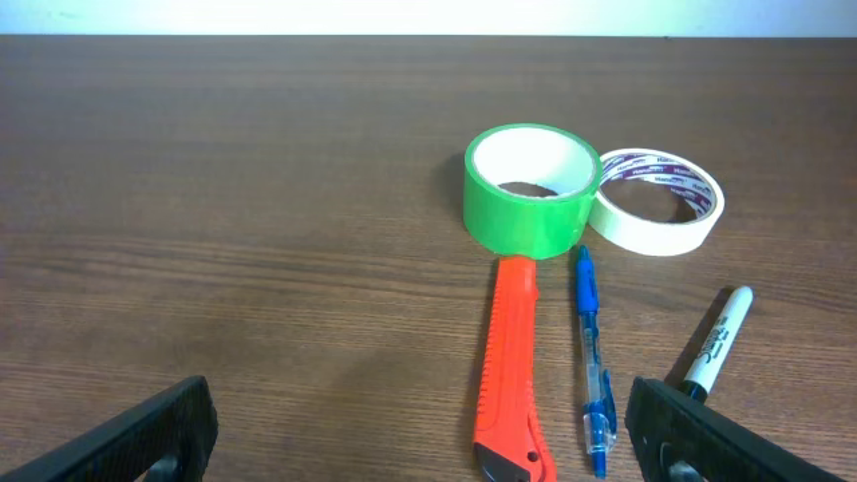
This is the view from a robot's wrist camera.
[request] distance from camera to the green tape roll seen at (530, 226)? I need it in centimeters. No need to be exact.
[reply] about 27 centimeters
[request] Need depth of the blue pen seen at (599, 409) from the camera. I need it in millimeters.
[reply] about 216 millimeters
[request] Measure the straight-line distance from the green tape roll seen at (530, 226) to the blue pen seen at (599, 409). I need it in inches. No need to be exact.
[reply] about 4 inches
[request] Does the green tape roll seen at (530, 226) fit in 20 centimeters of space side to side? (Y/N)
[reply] Y
